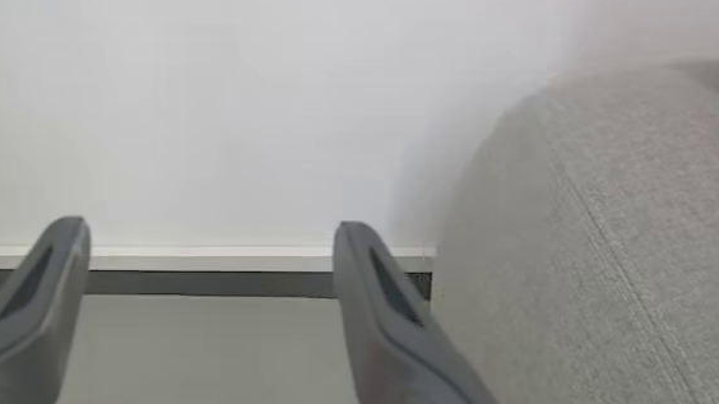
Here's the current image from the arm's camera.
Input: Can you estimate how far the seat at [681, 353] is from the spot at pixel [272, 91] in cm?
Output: approximately 40.5 cm
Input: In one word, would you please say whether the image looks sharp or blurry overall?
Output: Blurry
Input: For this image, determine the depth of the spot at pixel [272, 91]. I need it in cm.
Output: approximately 57.4 cm
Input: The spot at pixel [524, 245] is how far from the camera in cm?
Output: approximately 36.2 cm
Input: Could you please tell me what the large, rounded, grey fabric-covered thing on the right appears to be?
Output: Upholstered furniture, possibly a sofa
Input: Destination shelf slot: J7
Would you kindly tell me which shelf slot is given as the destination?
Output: Slot J7
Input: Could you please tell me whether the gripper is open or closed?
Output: The gripper is open, with a wide gap between its two fingers.
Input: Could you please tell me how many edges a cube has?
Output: A cube has twelve edges.
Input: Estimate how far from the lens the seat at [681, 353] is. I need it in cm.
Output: approximately 26.3 cm
